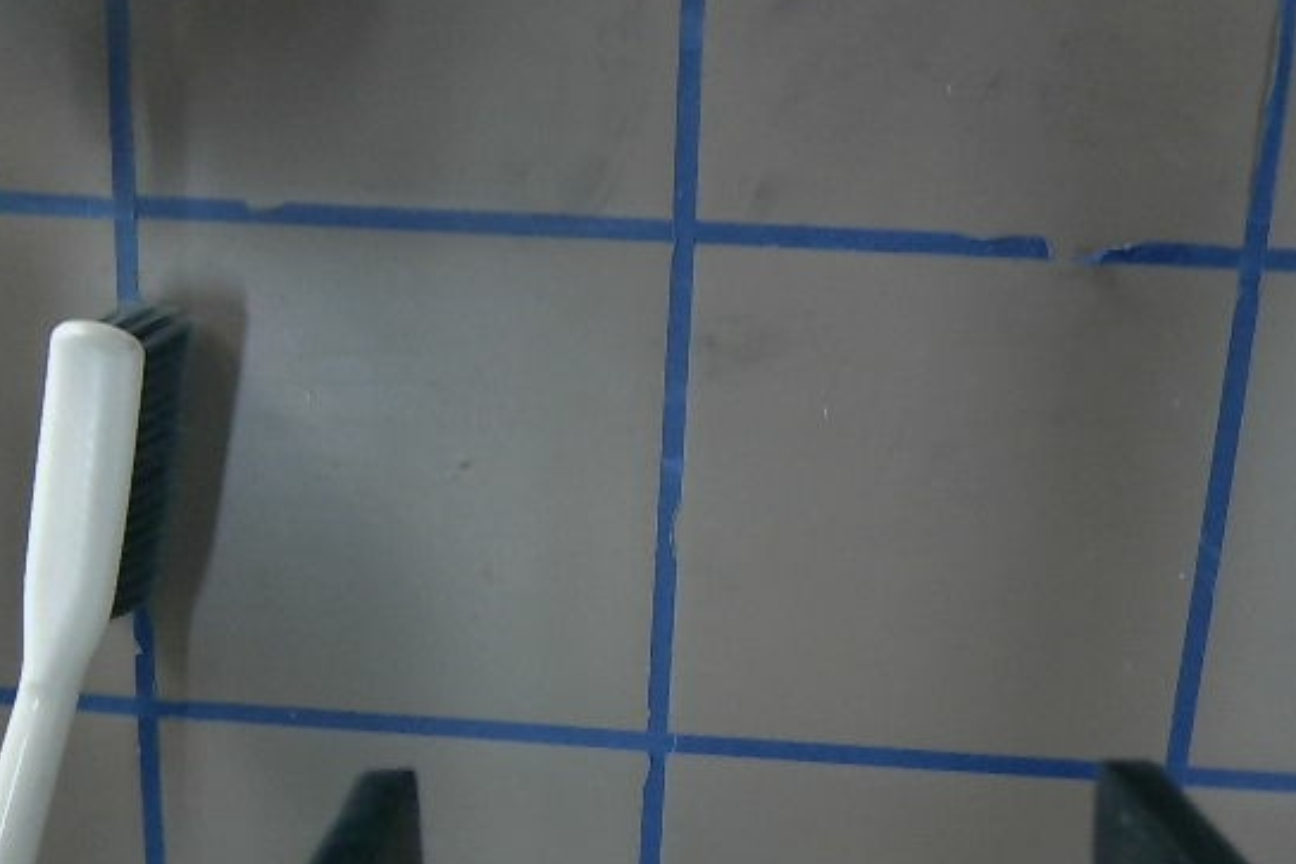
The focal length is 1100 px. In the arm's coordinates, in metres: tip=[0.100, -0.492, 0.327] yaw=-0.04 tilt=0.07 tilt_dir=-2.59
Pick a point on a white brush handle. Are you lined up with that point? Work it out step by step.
White brush handle: at (89, 415)
Spot straight below the gripper: (745, 423)
Offset right in the image ≈ -0.260 m
Offset up in the image ≈ 0.014 m
Image right, in the arm's axes = (cos(yaw), sin(yaw)) = (cos(-0.04), sin(-0.04)) = (0.999, -0.040)
Image up, in the arm's axes = (-sin(yaw), cos(yaw)) = (0.040, 0.999)
Move = offset right * image right + offset up * image up = -0.260 * (0.999, -0.040) + 0.014 * (0.040, 0.999) = (-0.259, 0.024) m
Target = tip + move = (0.100, -0.492) + (-0.259, 0.024) = (-0.159, -0.468) m
Length of the move = sqrt((-0.259)^2 + 0.024^2) = 0.260 m
Lined up (within 0.02 m)? 0.260 >= 0.02, so no
